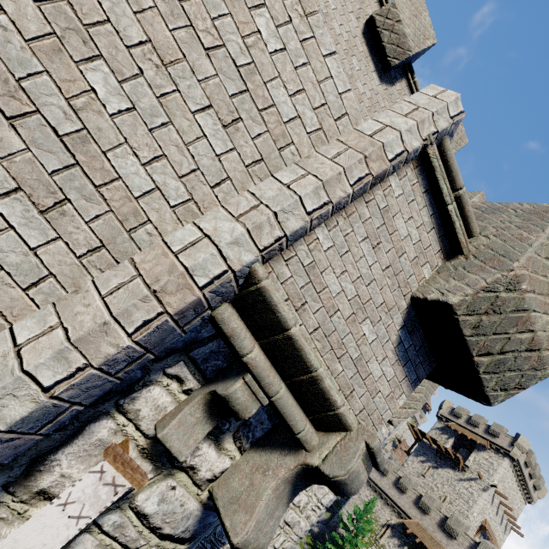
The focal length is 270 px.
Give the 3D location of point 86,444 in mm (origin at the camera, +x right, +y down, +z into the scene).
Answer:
(-1429, 1293, 2084)

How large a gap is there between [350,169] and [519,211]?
7.75 ft

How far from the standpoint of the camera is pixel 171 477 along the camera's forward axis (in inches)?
92.9

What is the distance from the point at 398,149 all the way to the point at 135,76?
2.22 metres

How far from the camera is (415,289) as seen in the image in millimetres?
2854

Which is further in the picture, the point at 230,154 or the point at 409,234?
the point at 409,234

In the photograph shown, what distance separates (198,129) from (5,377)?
2058 millimetres

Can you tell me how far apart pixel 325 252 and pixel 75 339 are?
181 cm

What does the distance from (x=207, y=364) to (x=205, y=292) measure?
36.8 inches

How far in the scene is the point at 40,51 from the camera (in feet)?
5.96

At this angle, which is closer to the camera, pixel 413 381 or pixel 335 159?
pixel 335 159

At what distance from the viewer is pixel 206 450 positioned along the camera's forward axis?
2477mm

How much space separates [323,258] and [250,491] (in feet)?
6.88

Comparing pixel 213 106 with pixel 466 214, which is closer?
pixel 213 106

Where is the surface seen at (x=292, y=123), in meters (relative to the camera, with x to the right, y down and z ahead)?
(0.17, -1.43, 2.60)

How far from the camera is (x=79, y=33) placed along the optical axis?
1.90 m

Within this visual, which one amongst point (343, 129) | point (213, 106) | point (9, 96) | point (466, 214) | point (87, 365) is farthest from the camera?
point (466, 214)

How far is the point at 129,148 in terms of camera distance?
2055mm

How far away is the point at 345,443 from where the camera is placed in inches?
94.7

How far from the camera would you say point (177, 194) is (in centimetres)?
221

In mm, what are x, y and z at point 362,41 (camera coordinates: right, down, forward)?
(2364, -6261, 7379)

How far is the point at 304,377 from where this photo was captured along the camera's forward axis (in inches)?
90.9

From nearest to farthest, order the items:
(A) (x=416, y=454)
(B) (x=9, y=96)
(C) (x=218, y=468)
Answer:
1. (B) (x=9, y=96)
2. (C) (x=218, y=468)
3. (A) (x=416, y=454)
